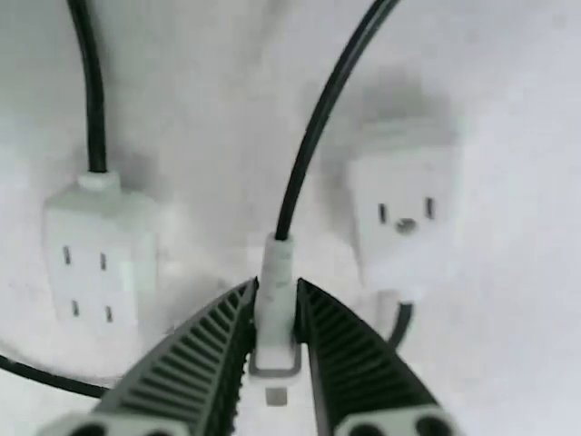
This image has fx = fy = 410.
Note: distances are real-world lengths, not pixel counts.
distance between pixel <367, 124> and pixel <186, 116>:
54 mm
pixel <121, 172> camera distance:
137 mm
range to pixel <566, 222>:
124 mm
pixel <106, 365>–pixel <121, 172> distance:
99 mm
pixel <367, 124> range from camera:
117 mm
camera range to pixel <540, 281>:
135 mm
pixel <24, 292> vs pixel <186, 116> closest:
pixel <186, 116>
